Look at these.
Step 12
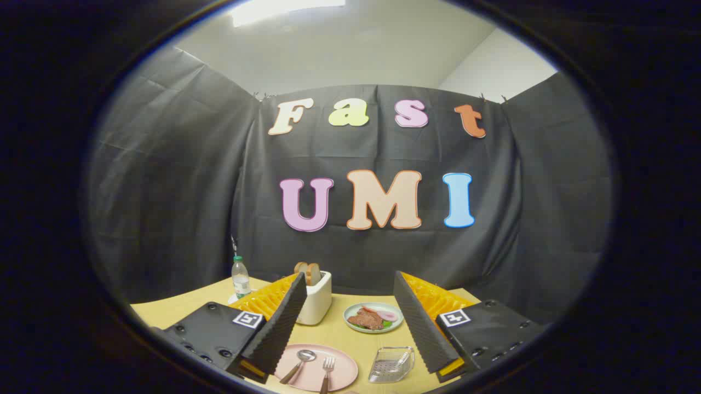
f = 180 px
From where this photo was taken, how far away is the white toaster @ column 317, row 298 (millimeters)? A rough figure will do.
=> Approx. 452 millimetres
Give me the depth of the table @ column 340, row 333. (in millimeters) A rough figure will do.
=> Approx. 400 millimetres
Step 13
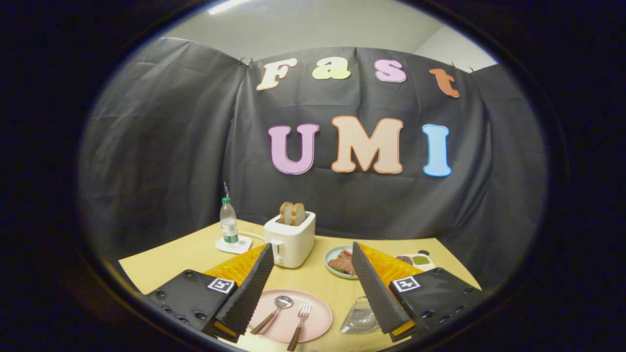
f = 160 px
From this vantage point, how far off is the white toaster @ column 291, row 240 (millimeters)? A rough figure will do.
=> Approx. 437 millimetres
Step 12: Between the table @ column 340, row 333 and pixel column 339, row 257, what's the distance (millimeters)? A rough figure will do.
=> Approx. 450 millimetres
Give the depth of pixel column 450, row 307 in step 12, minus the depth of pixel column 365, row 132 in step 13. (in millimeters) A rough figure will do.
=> -641 millimetres
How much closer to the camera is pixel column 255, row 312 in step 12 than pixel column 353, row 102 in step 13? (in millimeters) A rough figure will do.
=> 650 millimetres
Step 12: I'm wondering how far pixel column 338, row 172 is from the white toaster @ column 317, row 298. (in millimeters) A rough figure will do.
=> Approx. 659 millimetres
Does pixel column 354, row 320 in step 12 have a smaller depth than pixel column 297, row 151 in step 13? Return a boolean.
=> True
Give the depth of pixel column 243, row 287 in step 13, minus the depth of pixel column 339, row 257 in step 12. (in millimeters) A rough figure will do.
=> -755 millimetres
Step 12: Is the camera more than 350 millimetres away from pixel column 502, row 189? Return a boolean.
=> True
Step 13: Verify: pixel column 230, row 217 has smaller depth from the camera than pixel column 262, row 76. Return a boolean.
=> True
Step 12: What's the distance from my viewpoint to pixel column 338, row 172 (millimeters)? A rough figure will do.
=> Approx. 881 millimetres
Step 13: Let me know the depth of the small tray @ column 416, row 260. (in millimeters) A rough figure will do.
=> Approx. 421 millimetres
